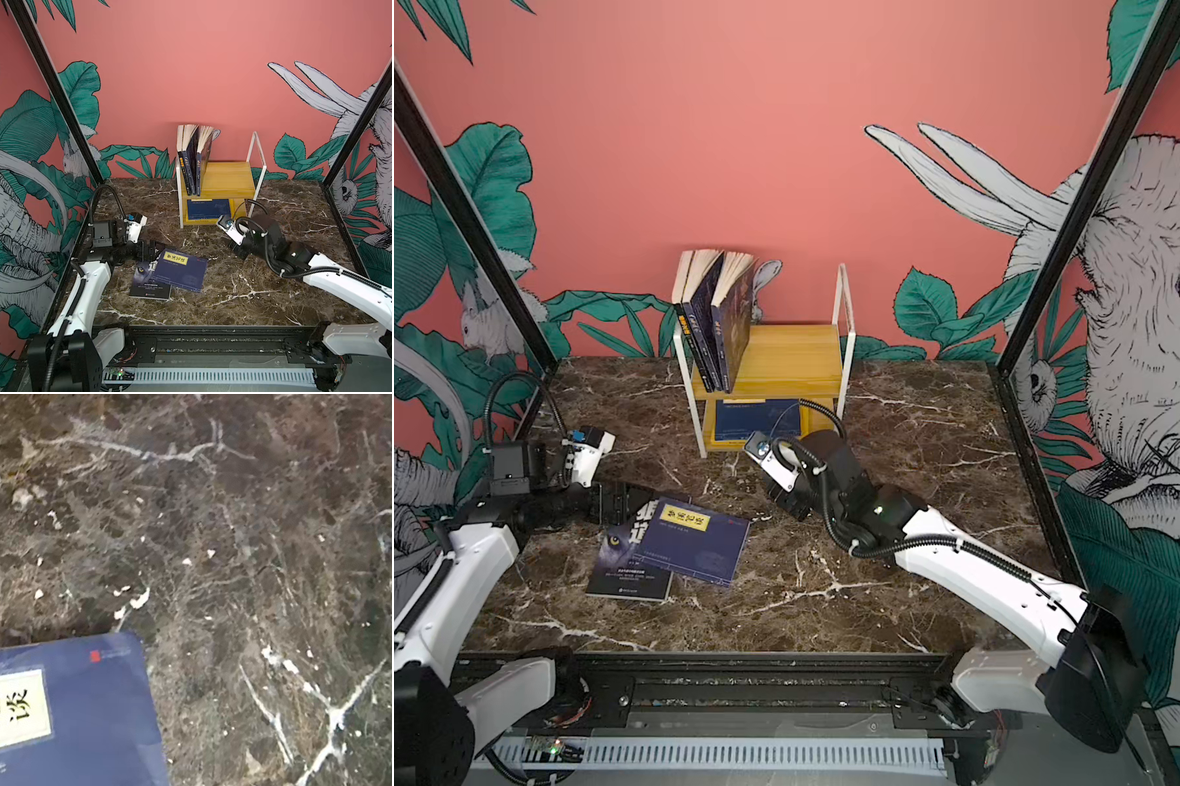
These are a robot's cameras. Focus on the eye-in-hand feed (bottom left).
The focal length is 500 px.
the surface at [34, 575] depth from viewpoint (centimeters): 29.5
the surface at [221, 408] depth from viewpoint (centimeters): 49.1
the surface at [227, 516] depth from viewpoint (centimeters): 44.7
